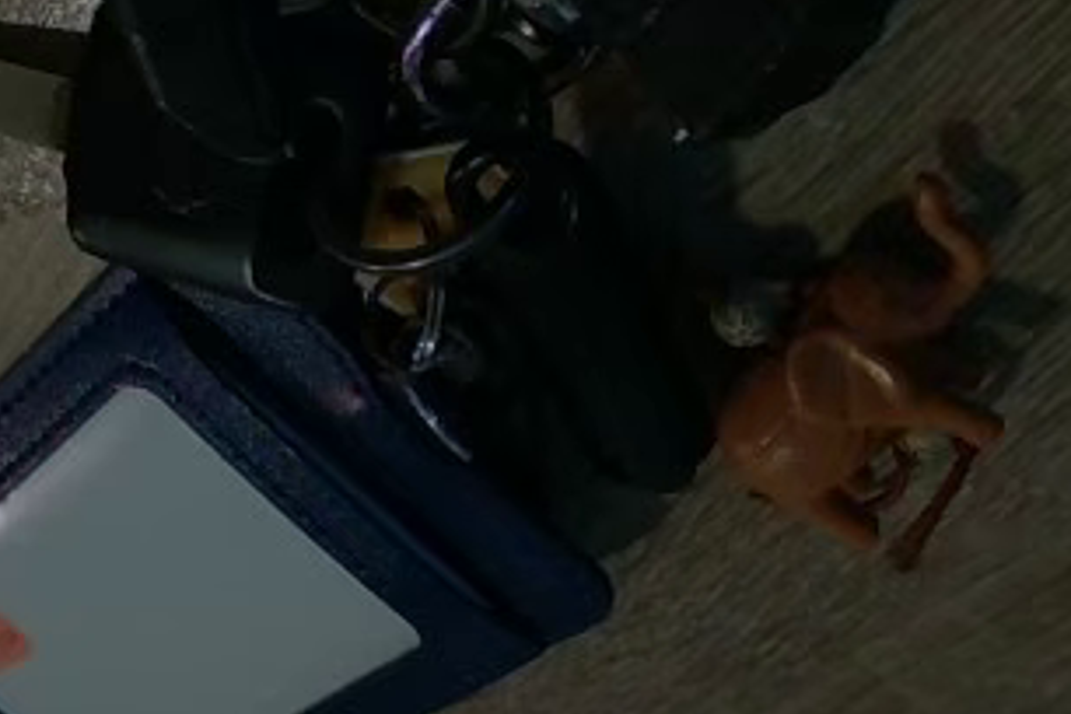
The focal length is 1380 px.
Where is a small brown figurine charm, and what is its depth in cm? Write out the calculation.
Pixel: (824, 411)
Endpoints: (796, 514), (985, 250)
Span in pixels = √((985 - 796)² + (514 - 250)²) = 325 px
Physical span ≈ 3.3 cm
Depth = focal length · physical span / span in pixels = 1380 · 3.3 / 325 = 14.0 cm
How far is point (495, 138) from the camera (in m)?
0.132
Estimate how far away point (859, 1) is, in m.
0.081
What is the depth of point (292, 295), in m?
0.141
